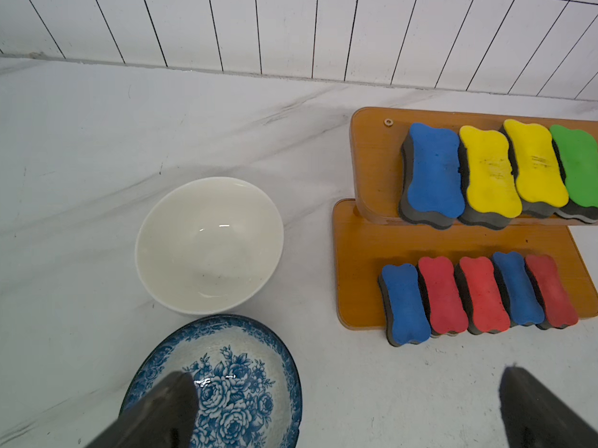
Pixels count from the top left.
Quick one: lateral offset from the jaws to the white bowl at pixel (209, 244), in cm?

From here, 12.9 centimetres to the left.

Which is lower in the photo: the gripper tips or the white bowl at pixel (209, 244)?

The gripper tips are lower in the photo.

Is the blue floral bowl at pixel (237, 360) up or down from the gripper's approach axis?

It's down.

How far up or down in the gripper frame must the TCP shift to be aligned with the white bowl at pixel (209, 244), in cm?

The up/down move of the end effector in its own frame that lines it up with the white bowl at pixel (209, 244) is 9.5 centimetres down.

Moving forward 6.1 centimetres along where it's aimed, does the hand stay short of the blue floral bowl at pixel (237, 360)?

yes

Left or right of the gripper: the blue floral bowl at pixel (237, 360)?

Left, judging by the image.

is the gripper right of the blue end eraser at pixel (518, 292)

no

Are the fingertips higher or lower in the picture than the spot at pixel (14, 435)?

The fingertips are higher in the picture.

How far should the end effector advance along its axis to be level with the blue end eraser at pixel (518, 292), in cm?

18.1 centimetres from the fingertips.

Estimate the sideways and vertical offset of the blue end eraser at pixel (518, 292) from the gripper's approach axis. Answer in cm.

The gripper should go 17.7 centimetres to the right and 13.1 centimetres down.

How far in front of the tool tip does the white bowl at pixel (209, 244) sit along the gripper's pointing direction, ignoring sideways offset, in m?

The white bowl at pixel (209, 244): 0.206 metres.

